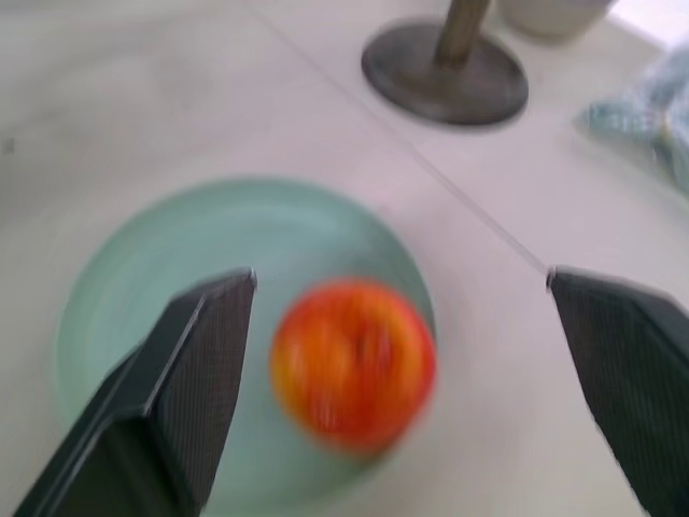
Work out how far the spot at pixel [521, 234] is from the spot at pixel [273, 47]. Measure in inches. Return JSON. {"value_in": 11.4}
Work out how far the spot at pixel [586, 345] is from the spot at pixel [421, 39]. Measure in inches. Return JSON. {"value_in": 16.5}
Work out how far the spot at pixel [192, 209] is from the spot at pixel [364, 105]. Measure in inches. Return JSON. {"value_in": 7.6}
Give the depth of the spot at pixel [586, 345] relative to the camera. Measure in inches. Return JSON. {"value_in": 3.4}
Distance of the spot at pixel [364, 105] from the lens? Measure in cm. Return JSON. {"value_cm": 38.1}
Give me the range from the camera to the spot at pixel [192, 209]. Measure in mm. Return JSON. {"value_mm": 268}
